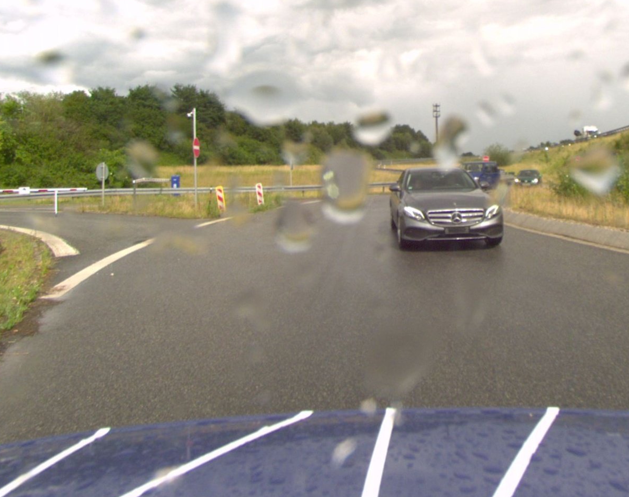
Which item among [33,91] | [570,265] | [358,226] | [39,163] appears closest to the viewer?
[570,265]

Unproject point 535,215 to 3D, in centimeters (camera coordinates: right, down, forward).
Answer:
(576, -81, 1160)

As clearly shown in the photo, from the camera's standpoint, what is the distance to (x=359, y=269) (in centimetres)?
767

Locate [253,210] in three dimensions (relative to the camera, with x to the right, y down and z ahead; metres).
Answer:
(-2.09, -1.52, 18.97)

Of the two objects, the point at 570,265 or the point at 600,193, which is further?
the point at 600,193

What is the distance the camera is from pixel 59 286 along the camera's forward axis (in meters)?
7.84

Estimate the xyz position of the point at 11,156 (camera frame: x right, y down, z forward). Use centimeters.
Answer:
(-2101, -688, 3765)

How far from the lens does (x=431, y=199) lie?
28.6ft

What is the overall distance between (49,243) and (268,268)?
6.14 metres

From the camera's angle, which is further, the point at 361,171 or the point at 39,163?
the point at 361,171

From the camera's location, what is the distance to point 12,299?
6.92 metres

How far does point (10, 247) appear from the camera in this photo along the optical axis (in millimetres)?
11254

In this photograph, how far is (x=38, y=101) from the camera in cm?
3995

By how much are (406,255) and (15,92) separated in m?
41.6

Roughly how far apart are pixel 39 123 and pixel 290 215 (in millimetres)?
31154

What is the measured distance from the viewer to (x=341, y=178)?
220 ft

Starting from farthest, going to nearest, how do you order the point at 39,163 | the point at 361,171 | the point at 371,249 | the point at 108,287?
the point at 361,171, the point at 39,163, the point at 371,249, the point at 108,287

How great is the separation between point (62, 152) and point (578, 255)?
40.4m

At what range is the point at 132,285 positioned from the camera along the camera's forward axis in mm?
7588

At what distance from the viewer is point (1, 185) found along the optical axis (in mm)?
36275

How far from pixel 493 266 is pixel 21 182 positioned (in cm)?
3790

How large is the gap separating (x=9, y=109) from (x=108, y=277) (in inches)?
1399

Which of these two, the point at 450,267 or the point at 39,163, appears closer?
the point at 450,267
